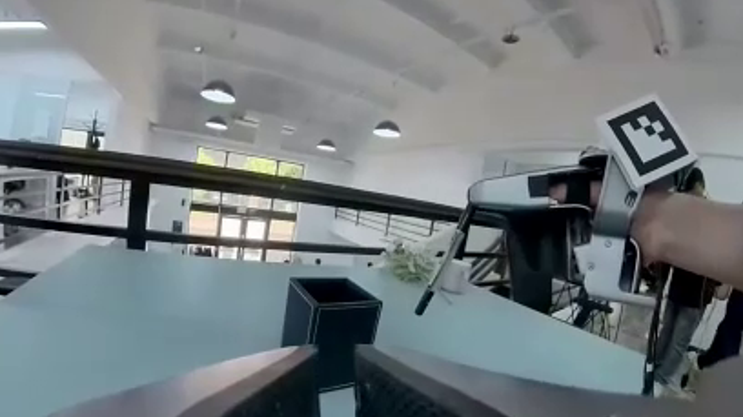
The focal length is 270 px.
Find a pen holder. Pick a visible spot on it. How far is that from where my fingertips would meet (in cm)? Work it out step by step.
Where the fingertips would meet: pixel (357, 339), depth: about 11.0 cm
Pen holder: pixel (332, 315), depth: about 28.7 cm
Ahead = object depth - fingertip depth = 28.7 - 11.0 = 17.7 cm
Right of the fingertips: about -1.4 cm
Down from the fingertips: about 5.9 cm
Distance = sqrt(ahead^2 + right^2 + down^2) = sqrt(17.7^2 + (-1.4)^2 + 5.9^2) = 18.7 cm
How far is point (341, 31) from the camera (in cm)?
427.7
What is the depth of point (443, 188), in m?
5.988
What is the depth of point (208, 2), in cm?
355.9
